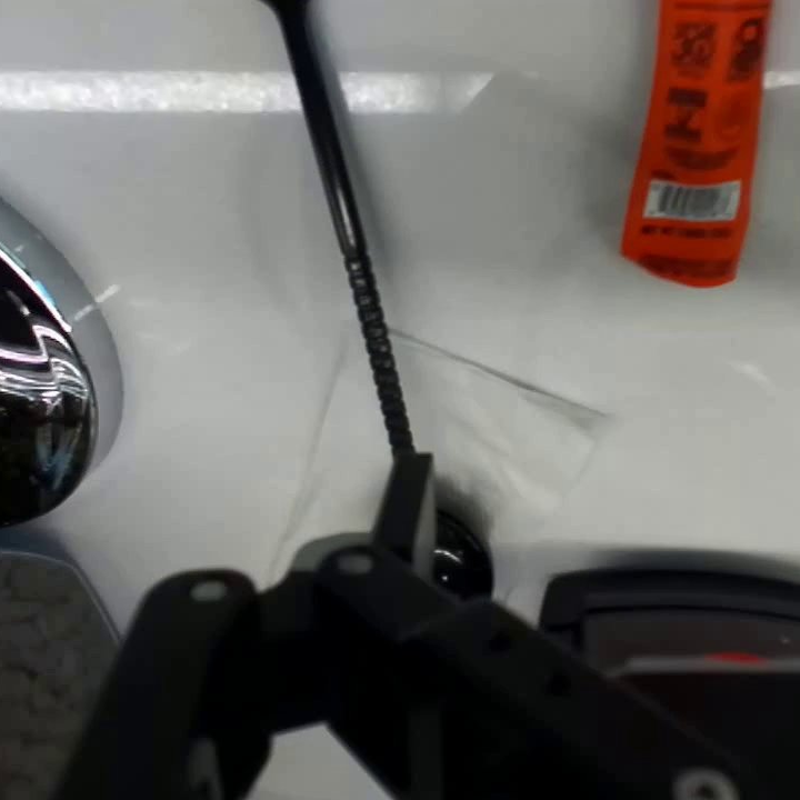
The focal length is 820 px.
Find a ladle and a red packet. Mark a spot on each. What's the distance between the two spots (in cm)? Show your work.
Ladle: pixel (355, 256), depth ≈ 22.3 cm
Red packet: pixel (696, 145), depth ≈ 19.1 cm
Gap in the image plane ≈ 8.8 cm
Depth gap = 22.3 - 19.1 = 3.2 cm
Distance = √(gap in the image plane² + depth gap²) = √(8.8² + 3.2²) = 9.4 cm
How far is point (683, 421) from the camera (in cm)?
24.8
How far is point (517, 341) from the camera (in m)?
0.24
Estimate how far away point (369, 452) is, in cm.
26.6
